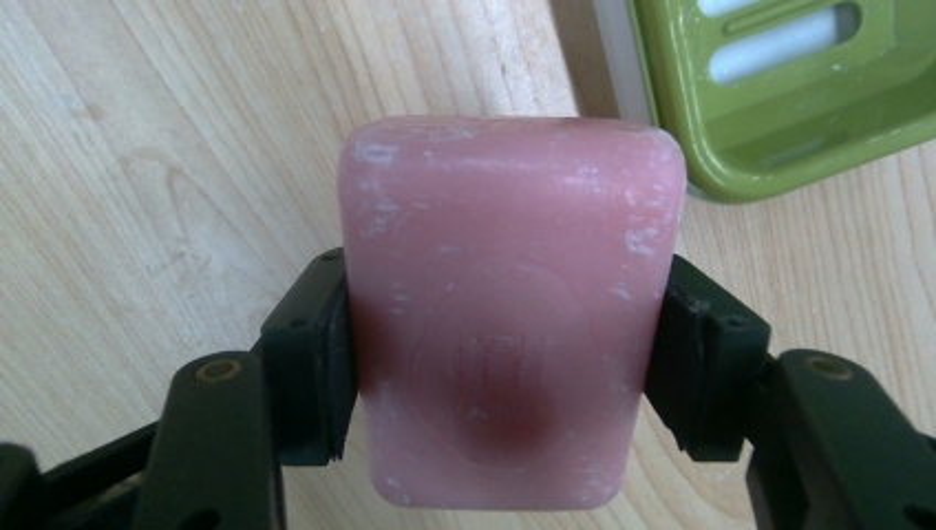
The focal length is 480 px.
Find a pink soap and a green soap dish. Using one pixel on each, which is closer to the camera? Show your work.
Pink soap: pixel (511, 215), depth ≈ 6.6 cm
Green soap dish: pixel (789, 85), depth ≈ 12.6 cm
Comparison: 6.6 < 12.6
Closer: pink soap
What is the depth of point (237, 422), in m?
0.06
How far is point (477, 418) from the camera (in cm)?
7.9
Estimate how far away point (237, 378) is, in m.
0.07
